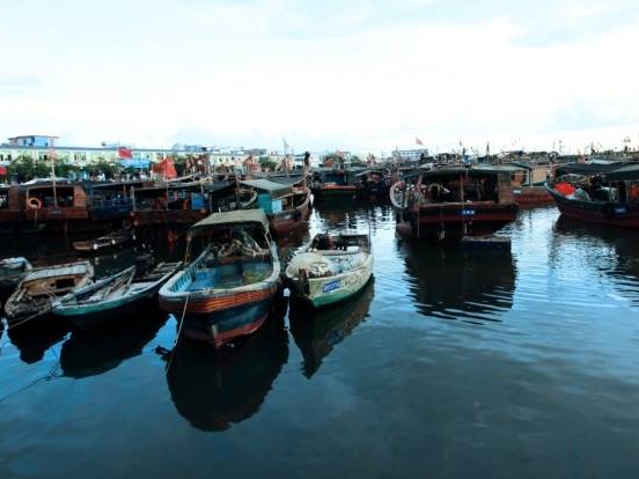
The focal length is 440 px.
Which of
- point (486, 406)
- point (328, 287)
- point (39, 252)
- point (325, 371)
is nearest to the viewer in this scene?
point (486, 406)

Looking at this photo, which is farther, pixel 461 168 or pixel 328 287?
pixel 461 168

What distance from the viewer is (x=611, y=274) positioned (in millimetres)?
16662

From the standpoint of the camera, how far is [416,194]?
996 inches

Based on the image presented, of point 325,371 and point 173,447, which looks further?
point 325,371

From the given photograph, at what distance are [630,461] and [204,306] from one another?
939 cm

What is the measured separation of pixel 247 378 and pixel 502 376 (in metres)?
5.98

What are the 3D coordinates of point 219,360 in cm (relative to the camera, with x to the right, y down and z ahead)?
(-254, 313, 1208)

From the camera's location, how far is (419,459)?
7309 mm

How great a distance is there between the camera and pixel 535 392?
28.7ft

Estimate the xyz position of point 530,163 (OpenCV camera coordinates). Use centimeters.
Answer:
(3281, -1168, 6356)

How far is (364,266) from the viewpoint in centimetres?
1597

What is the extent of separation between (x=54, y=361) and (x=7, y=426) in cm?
324

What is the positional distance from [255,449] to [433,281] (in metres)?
11.6

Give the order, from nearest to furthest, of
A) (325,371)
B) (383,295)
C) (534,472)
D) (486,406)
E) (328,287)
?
(534,472), (486,406), (325,371), (328,287), (383,295)

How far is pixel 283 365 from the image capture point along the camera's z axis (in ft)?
38.3

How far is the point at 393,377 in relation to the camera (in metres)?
10.2

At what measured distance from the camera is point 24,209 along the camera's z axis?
3646cm

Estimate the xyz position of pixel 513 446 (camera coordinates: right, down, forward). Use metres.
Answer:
(3.31, 3.51, 7.33)

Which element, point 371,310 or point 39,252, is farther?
point 39,252

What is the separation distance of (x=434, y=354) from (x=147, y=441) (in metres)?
6.53

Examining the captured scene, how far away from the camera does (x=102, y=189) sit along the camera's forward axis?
4199 centimetres

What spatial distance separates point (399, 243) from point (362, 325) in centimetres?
1385
